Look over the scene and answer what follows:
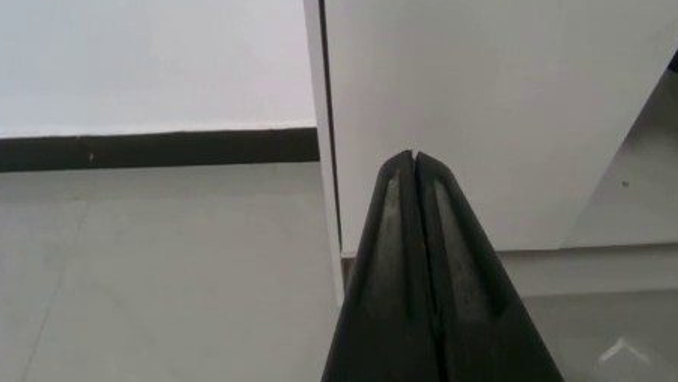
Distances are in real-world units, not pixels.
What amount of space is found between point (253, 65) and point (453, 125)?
34.4 centimetres

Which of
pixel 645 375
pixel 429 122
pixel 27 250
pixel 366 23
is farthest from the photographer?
pixel 27 250

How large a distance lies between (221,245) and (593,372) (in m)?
0.495

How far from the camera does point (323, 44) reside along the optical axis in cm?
31.4

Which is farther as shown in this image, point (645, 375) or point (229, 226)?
point (229, 226)

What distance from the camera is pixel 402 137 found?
37.7cm

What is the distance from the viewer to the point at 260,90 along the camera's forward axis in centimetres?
65.8

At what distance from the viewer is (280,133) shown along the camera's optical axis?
70.5 centimetres

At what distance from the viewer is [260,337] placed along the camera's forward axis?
1.958 ft

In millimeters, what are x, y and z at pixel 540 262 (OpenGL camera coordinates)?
(264, -94, -621)

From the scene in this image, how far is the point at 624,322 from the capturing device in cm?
59.4

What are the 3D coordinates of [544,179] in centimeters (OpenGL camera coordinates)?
(18.1, 1.0, -41.7)

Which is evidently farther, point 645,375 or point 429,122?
point 645,375

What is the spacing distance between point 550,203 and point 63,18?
0.573 meters

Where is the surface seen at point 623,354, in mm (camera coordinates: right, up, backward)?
(348, -200, -571)

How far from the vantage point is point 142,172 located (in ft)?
2.430

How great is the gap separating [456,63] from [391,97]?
51 millimetres

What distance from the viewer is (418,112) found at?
1.170 feet

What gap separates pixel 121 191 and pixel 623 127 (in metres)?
0.648

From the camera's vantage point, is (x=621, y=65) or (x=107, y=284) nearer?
(x=621, y=65)

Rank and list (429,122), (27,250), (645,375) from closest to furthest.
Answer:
1. (429,122)
2. (645,375)
3. (27,250)

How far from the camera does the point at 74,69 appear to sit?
0.631 m

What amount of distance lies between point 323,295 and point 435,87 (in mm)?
362
